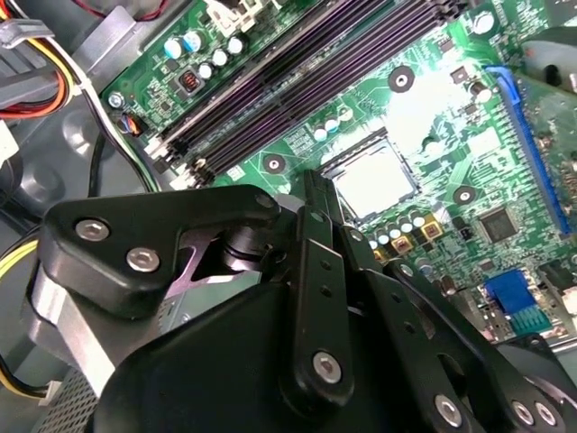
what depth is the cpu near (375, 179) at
19.0cm.
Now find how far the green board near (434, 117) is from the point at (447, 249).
8.6cm.
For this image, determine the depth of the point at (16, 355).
18.9cm.
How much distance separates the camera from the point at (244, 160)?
19.5cm.
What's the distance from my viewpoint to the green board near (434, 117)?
17.6cm.
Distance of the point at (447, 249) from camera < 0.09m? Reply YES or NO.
NO.
